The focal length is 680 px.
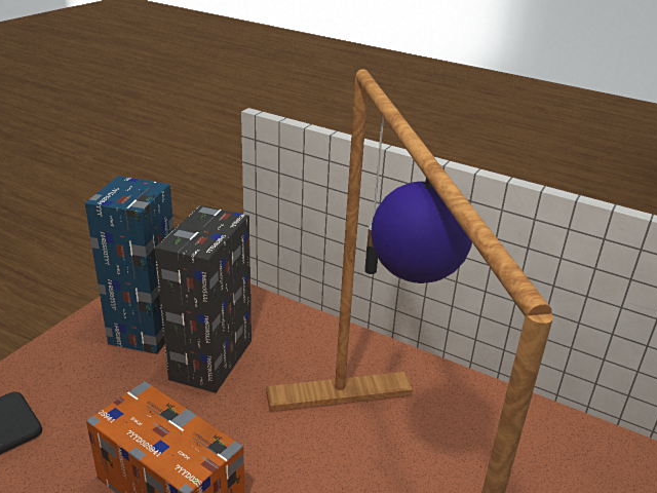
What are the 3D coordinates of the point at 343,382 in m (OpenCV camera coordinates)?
(0.016, 0.149, 0.740)

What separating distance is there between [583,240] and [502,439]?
0.609 meters

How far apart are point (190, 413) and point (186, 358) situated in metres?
0.125

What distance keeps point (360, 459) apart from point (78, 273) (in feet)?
6.657

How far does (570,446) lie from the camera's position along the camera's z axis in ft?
2.315

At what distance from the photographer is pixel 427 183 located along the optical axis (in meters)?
0.420

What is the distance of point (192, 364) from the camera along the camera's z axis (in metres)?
0.738

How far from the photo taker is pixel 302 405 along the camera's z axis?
73.3cm

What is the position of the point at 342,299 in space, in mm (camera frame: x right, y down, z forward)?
(14, 53, 682)

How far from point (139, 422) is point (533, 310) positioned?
1.405 ft

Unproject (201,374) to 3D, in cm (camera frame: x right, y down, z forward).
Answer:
(-13.8, 14.0, 74.2)

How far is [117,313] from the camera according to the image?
78.2 centimetres

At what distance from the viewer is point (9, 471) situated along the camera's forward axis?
650mm

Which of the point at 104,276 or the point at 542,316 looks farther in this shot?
the point at 104,276

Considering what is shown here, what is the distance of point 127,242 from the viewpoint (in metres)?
0.725

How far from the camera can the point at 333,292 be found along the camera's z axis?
113.9 centimetres

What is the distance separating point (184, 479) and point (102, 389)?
9.20 inches

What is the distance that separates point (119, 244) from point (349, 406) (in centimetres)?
30.4

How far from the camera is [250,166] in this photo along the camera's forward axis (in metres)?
1.108
